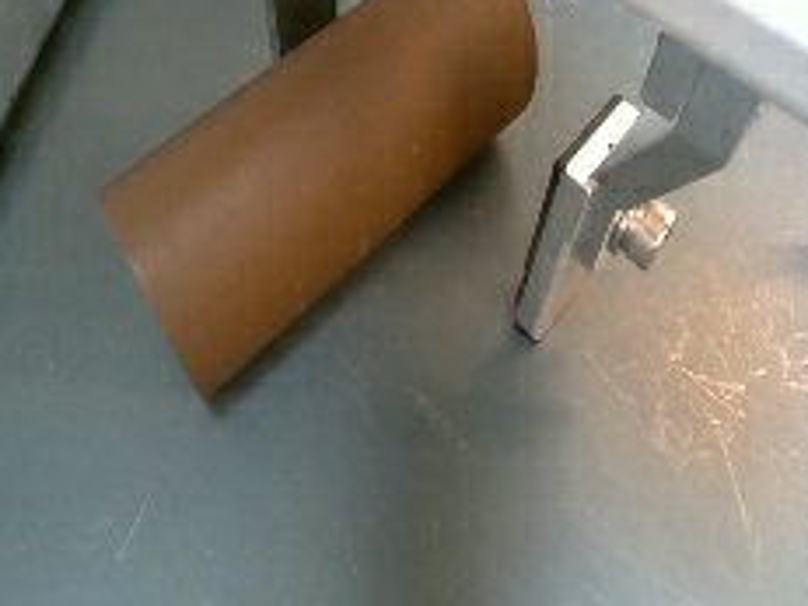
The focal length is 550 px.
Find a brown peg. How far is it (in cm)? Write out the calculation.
Position in the image: (330, 162)
Endpoints: (149, 297), (530, 11)
Apparent span = √((530 - 149)² + (297 - 11)²) = 476 px
Actual span ≈ 9.9 cm
Depth = focal length × actual span / apparent span = 550 × 9.9 / 476 = 11.4 cm
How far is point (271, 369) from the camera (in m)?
0.131
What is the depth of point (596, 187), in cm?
10.7
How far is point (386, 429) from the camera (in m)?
0.123
